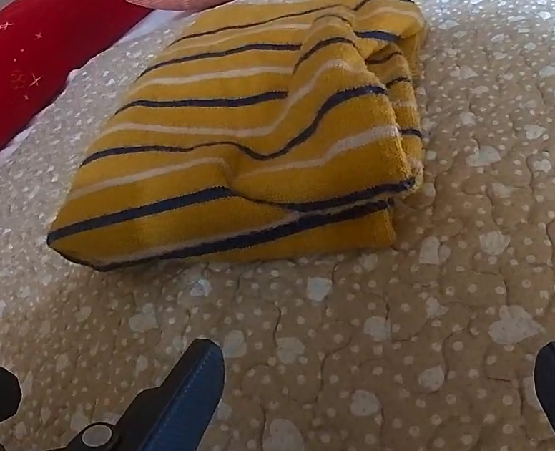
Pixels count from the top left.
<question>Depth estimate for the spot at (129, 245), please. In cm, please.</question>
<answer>Maybe 20.3 centimetres.</answer>
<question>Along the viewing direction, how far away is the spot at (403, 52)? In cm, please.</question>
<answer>Somewhere near 24.7 centimetres.</answer>
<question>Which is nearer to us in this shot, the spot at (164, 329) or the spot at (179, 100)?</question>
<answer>The spot at (164, 329) sits closer.</answer>
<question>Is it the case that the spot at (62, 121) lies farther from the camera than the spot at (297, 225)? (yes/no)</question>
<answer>yes</answer>
